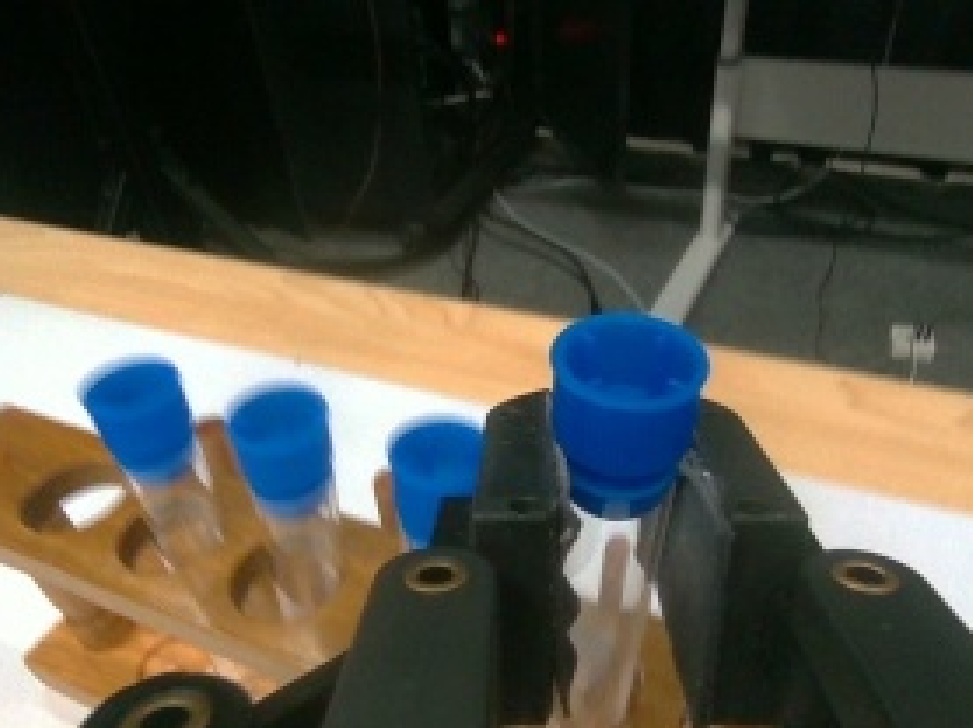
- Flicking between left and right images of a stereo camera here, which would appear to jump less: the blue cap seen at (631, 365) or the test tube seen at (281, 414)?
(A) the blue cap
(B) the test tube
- (B)
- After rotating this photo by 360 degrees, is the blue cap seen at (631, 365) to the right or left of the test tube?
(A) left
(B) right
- (B)
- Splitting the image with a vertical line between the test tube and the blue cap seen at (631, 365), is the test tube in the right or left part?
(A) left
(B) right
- (A)
